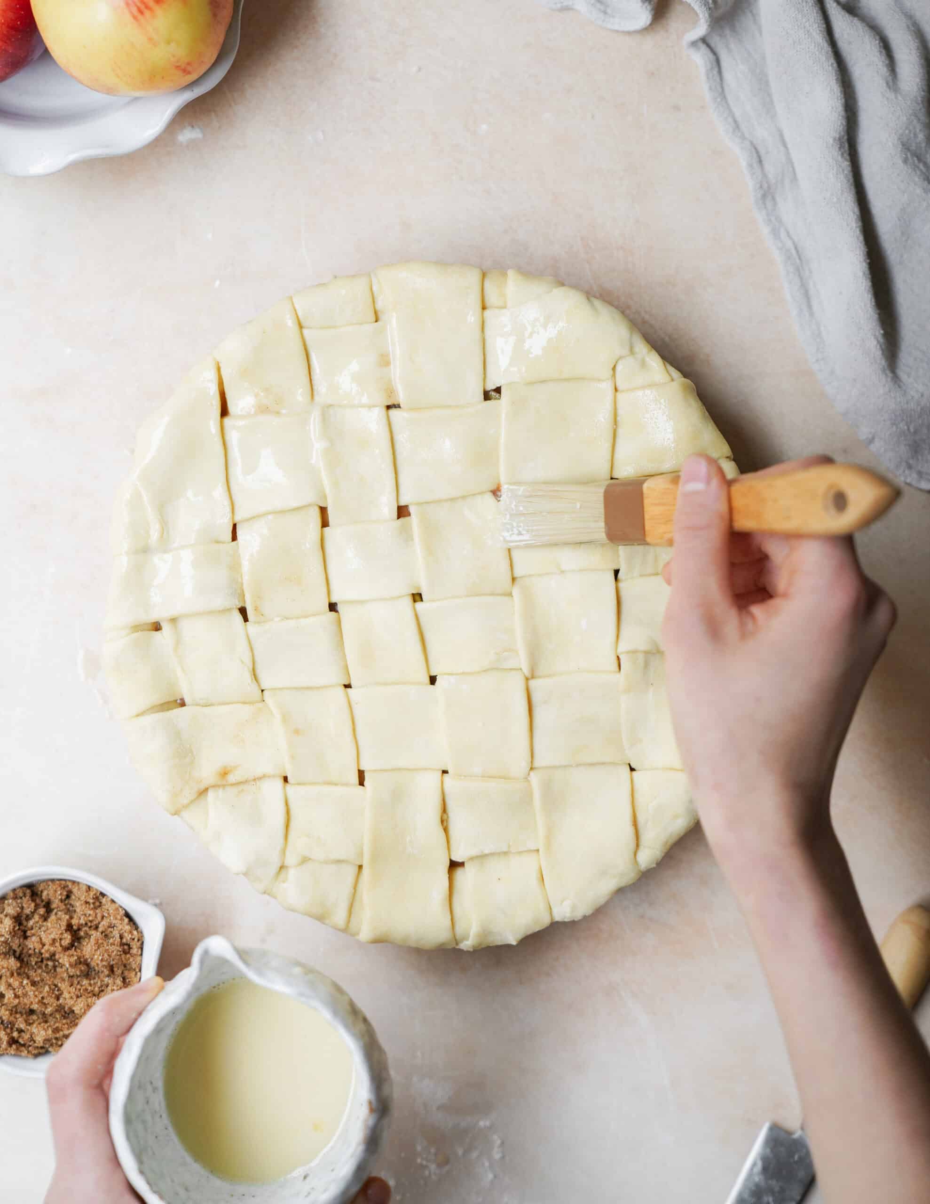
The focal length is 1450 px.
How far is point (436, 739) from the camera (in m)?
0.682
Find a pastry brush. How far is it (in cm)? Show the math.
Location: (659, 496)
Edge pixels: (500, 518), (898, 493)
Apparent size = √((898 - 500)² + (518 - 493)²) = 399 px
Actual size ≈ 16.6 cm
Distance = focal length · actual size / apparent size = 1450 · 16.6 / 399 = 60.3 cm
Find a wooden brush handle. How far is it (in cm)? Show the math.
Location: (782, 502)
Edge pixels: (642, 510), (898, 493)
Apparent size = √((898 - 642)² + (510 - 493)²) = 257 px
Actual size ≈ 9.1 cm
Distance = focal length · actual size / apparent size = 1450 · 9.1 / 257 = 51.3 cm
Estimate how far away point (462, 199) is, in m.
0.748
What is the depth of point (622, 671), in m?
0.666
